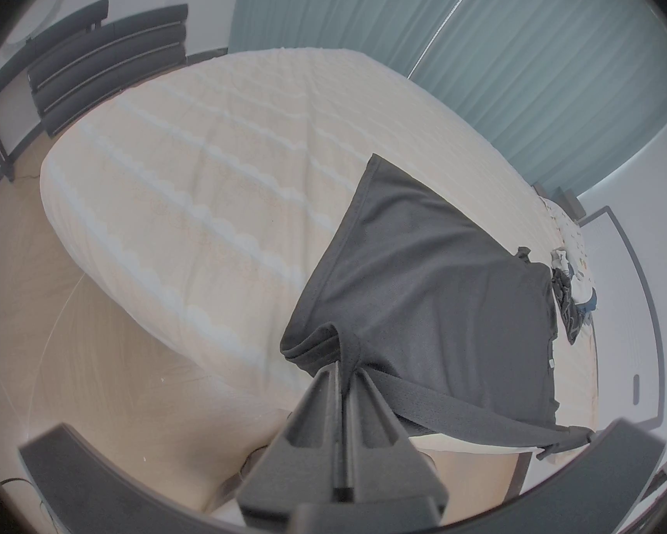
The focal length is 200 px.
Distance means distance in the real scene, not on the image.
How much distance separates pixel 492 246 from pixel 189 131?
0.53 metres

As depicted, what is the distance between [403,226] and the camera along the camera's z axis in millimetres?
251

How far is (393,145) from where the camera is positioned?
1.141 feet

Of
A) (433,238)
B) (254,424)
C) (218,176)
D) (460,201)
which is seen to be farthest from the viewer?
(254,424)

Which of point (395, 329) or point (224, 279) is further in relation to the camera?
point (395, 329)

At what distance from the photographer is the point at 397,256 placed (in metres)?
0.23

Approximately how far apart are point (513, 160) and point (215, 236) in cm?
196.1

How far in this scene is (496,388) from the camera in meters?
0.20

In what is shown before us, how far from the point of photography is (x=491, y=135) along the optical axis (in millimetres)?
1068

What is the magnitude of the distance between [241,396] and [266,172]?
1.808 ft

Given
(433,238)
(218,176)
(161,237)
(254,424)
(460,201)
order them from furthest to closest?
(254,424)
(460,201)
(433,238)
(218,176)
(161,237)

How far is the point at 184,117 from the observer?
20.3cm

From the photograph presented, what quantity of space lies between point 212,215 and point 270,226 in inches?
2.28

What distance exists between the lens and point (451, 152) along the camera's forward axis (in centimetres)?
47.3

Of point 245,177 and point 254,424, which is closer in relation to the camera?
point 245,177

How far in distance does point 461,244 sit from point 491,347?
165 mm

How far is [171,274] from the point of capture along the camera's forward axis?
0.14m

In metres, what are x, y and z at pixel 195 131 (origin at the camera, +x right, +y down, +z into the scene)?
(-0.182, -0.175, 0.201)

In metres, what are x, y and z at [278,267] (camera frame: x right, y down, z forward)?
(-0.049, 0.000, 0.178)

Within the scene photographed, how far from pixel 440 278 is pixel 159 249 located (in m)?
0.31

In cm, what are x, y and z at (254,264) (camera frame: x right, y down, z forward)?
(-6.9, -0.2, 17.0)

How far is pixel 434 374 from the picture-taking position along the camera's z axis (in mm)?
183

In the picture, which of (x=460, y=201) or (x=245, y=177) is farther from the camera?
(x=460, y=201)
